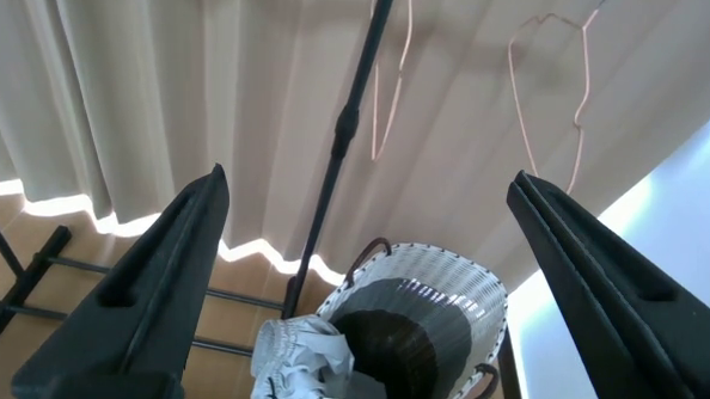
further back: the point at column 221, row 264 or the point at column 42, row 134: point at column 221, row 264
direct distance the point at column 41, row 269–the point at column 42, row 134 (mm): 375
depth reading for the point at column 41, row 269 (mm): 1028
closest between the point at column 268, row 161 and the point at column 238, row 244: point at column 268, row 161
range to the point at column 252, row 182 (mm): 1116
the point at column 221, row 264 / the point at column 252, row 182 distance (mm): 288
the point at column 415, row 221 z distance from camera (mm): 987
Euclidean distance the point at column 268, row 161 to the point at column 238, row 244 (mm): 330
